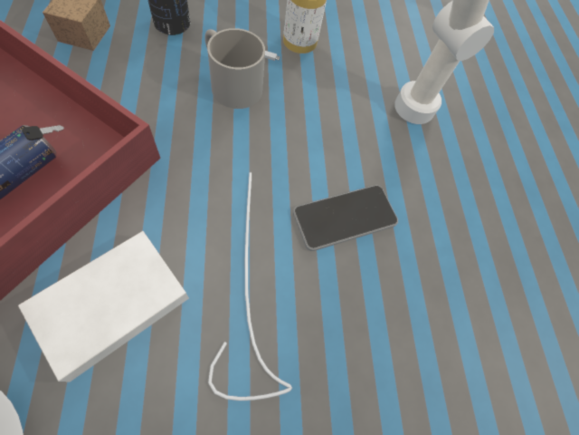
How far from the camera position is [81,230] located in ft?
1.55

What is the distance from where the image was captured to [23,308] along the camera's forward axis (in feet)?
1.31

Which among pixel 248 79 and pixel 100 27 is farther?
pixel 100 27

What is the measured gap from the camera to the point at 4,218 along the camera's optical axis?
1.527ft

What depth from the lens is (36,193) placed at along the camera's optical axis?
0.48 meters

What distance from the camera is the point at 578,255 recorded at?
1.790ft

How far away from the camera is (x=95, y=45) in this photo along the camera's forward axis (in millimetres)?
605

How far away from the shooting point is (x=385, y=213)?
1.733 feet

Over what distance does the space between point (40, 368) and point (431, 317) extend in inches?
18.51

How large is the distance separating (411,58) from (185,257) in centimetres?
55.1

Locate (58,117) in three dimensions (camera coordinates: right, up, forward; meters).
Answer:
(-0.342, 0.148, 0.539)

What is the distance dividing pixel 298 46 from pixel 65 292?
527mm

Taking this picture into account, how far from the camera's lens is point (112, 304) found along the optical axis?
41.2 centimetres

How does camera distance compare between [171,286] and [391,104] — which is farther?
[391,104]

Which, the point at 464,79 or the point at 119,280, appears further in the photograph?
the point at 464,79

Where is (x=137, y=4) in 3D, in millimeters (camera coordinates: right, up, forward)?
(-278, 387, 664)

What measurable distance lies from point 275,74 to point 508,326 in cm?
52.4
